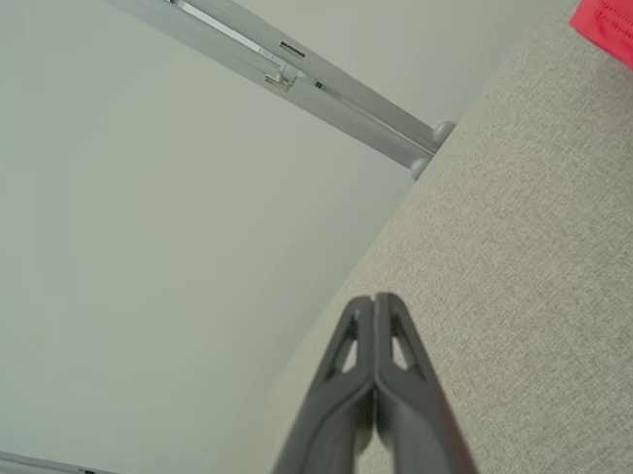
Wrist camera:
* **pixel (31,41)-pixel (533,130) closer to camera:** pixel (533,130)
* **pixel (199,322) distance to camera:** 81.1 cm
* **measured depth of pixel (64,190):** 67.9 cm
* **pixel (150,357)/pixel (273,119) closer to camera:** pixel (273,119)
